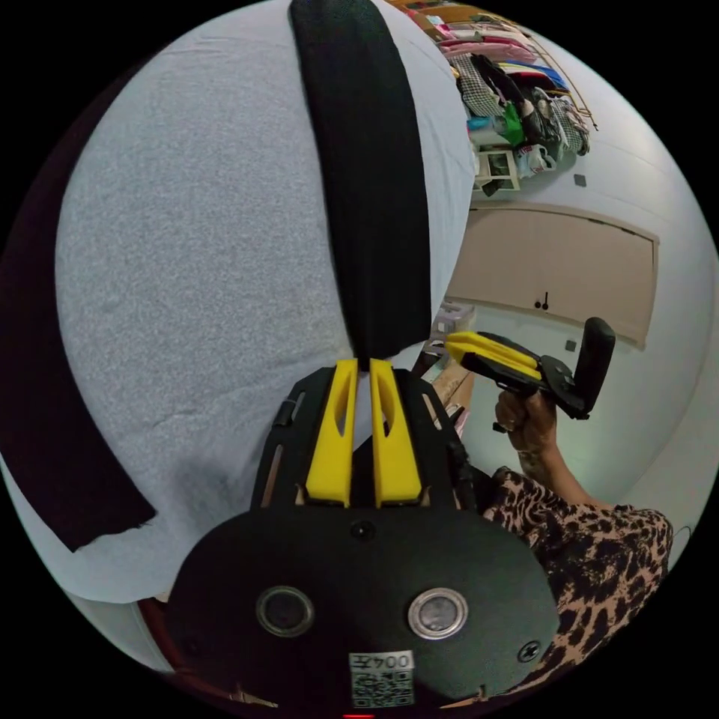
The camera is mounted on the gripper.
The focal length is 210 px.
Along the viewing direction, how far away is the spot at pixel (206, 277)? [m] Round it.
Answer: 0.09
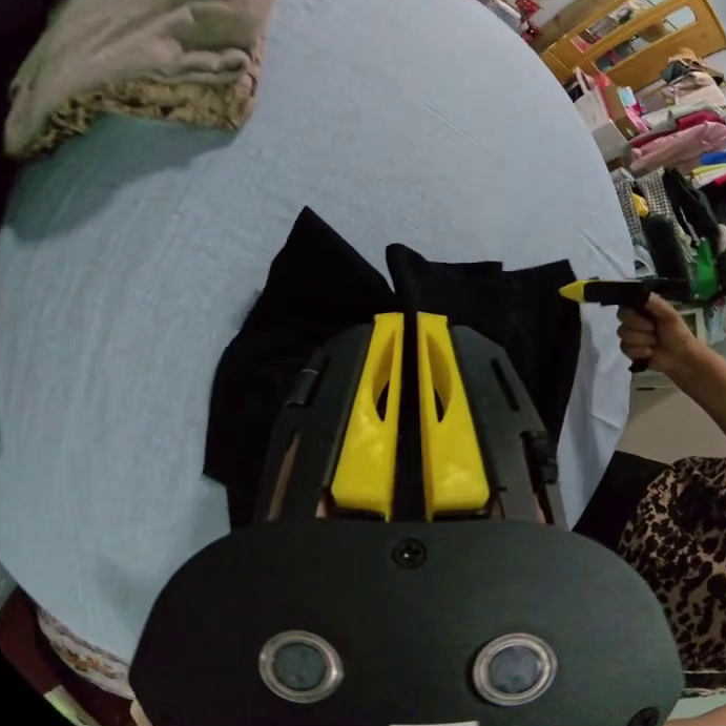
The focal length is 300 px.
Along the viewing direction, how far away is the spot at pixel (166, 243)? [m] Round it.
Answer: 0.21
